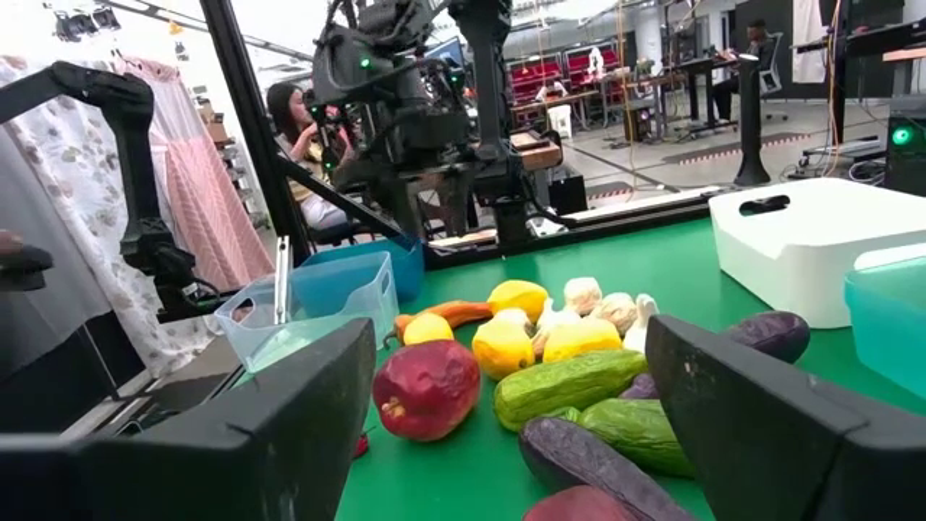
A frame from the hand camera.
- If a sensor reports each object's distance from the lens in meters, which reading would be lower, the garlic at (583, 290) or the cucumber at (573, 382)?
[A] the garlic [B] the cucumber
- B
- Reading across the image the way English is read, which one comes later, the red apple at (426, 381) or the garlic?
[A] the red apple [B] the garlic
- B
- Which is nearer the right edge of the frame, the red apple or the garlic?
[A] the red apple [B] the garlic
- B
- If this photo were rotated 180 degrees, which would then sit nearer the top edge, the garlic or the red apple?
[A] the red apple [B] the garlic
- A
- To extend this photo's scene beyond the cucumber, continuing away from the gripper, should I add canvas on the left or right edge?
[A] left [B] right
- B
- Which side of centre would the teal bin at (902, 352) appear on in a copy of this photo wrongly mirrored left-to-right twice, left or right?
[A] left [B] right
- B
